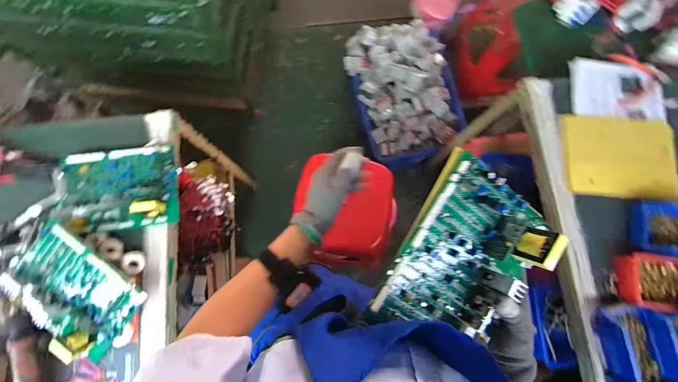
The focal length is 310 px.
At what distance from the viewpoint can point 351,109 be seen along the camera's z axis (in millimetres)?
1436

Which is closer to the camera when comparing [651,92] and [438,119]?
[651,92]

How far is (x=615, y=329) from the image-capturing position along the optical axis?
566mm

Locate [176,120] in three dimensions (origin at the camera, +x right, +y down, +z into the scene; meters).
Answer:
(-0.384, -0.167, 0.725)

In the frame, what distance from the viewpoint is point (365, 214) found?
35.57 inches

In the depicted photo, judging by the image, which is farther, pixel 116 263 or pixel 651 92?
pixel 651 92

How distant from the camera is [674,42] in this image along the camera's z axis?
29.86 inches

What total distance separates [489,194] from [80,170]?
0.79 m

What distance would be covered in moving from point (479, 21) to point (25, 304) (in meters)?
1.71

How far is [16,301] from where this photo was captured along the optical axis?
1.897ft

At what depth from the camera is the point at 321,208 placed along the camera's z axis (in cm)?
42.0

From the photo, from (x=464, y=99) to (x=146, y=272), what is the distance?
1.54m

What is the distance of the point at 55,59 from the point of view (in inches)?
46.97

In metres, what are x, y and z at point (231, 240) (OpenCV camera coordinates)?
(-0.367, 0.170, 1.046)

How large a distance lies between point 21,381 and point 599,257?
1.15m

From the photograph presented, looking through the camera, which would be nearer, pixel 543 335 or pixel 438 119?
pixel 543 335

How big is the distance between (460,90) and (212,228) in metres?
1.37

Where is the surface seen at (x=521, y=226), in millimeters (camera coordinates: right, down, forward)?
(222, 43, 374)

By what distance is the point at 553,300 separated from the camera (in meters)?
0.74

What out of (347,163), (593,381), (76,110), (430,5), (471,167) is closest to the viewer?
(471,167)

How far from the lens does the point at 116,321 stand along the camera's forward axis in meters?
0.59

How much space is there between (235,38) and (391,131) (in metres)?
0.72

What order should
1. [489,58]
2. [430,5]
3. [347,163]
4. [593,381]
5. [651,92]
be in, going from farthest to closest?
[430,5] → [489,58] → [651,92] → [593,381] → [347,163]
